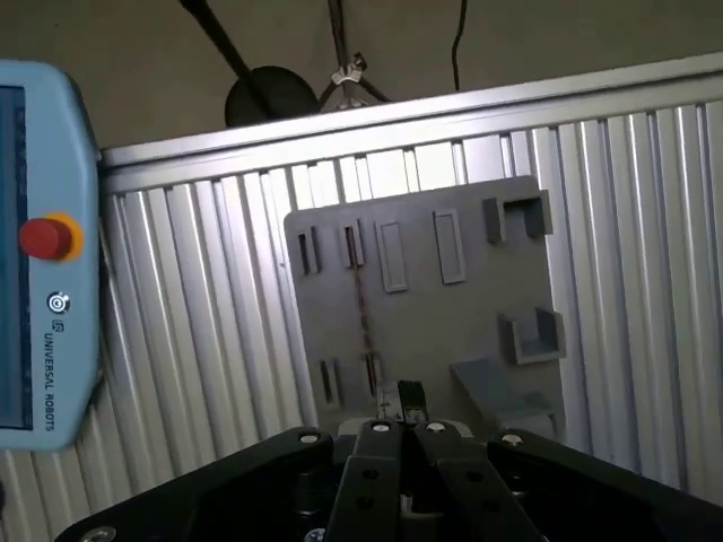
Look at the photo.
Operator: What's the as-the-crow-flies distance from the blue pendant near (44, 260) to the grey holder plate near (473, 227)? In cm, please. A rough figure will do.
Robot: 33
Operator: Who's closer to the camera, the spot at pixel (397, 518) or the blue pendant near (44, 260)?
Robot: spot at pixel (397, 518)
Operator: Compute the norm of the vector from the spot at pixel (105, 398) to the spot at pixel (186, 150). In cm, please. A rough figure will do.
Robot: 22
Operator: What is the Euclidean distance between the spot at pixel (397, 518) and the spot at pixel (96, 379)? In cm, please. A rough figure will do.
Robot: 35
Operator: How far away from the viewer does the grey holder plate near (473, 227) sit? In cm, please. A rough figure will do.
Robot: 36
Operator: distance camera the spot at pixel (237, 103)
In cm, please. A rough figure will do.
Robot: 111
Operator: What distance is the spot at pixel (105, 398) from the camera at? In cm, please. A rough figure will do.
Robot: 38
Operator: In this image, is the spot at pixel (138, 451) over 90 cm away from the camera?
Robot: No.
